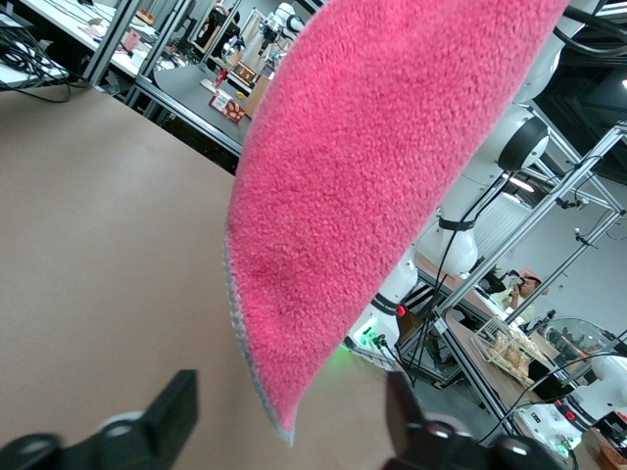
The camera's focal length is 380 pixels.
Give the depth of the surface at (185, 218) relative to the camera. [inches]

That's 38.2 inches.

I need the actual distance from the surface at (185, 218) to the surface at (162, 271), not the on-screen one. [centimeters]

About 27.0 centimeters.

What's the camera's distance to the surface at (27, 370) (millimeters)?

Estimated at 424 millimeters.

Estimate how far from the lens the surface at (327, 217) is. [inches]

6.1 inches.

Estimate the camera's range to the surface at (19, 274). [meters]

About 0.517 meters from the camera.

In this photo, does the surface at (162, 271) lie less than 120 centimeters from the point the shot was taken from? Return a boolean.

True

